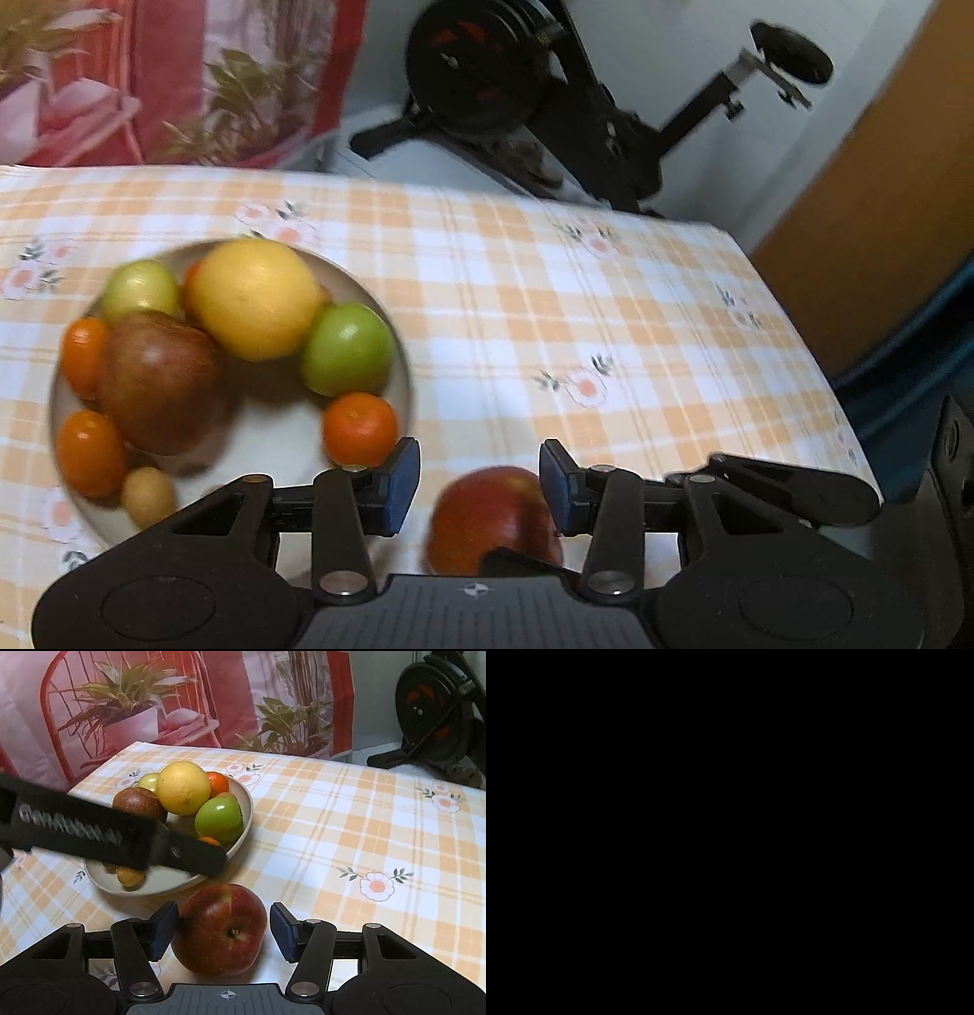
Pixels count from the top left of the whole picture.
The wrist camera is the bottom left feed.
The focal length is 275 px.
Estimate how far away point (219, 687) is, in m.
0.634
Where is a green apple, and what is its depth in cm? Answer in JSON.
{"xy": [219, 819], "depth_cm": 24.9}
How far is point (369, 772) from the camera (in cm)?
32.2
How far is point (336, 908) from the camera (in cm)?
20.1
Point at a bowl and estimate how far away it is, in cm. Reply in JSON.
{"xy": [247, 808], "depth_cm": 28.0}
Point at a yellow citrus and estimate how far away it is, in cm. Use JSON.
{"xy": [184, 788], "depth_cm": 25.8}
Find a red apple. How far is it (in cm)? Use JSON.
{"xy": [221, 930], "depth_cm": 12.9}
